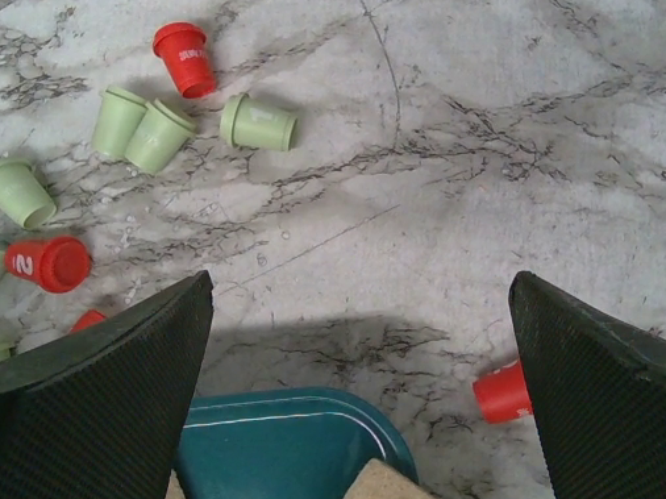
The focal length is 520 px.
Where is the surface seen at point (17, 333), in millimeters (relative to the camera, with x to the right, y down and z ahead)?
(-206, 55, 353)

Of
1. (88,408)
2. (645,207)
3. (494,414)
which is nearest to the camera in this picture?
(88,408)

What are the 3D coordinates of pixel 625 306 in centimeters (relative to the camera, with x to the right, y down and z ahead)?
(17.2, 3.4, 29.3)

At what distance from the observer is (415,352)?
0.31 m

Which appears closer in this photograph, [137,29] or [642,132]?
[642,132]

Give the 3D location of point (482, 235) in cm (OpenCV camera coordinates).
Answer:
(9.3, -0.9, 31.5)

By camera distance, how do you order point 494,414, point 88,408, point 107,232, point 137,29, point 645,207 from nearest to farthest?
point 88,408 → point 494,414 → point 645,207 → point 107,232 → point 137,29

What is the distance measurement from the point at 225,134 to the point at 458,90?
155mm

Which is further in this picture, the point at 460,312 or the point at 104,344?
the point at 460,312

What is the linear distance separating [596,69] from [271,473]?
32.4 cm

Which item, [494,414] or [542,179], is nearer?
[494,414]

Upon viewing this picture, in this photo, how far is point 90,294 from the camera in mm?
350

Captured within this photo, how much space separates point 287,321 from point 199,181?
0.11 meters

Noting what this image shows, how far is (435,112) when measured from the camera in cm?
33.4

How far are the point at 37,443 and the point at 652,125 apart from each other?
0.35 metres

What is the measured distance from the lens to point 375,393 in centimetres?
30.9

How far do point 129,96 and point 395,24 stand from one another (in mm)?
184

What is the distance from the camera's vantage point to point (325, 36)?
0.36 metres

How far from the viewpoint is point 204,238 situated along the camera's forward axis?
0.34m

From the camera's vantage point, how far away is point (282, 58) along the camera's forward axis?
360 millimetres

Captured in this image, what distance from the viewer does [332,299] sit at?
323 millimetres

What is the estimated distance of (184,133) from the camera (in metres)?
0.34

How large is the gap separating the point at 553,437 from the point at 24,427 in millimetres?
101
